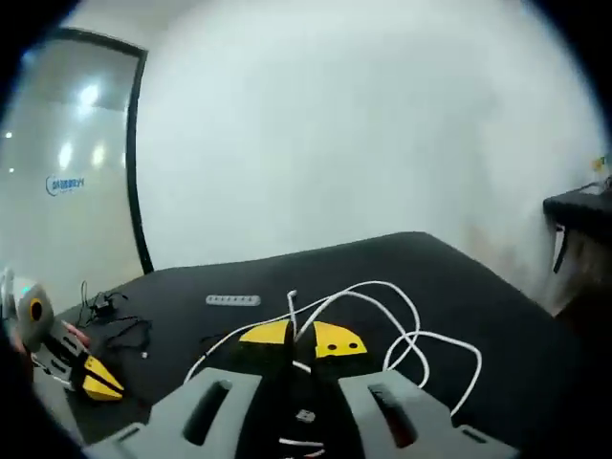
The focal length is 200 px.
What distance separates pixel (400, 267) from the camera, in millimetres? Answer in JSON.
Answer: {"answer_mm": 326}
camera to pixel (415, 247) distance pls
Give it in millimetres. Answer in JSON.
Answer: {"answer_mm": 405}
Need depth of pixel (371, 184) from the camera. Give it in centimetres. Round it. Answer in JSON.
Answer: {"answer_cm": 55}
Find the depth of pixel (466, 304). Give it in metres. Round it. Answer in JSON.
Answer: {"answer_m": 0.16}
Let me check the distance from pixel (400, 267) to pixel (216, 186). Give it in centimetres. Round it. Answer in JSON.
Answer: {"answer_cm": 64}
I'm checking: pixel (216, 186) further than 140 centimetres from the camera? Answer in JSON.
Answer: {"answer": false}
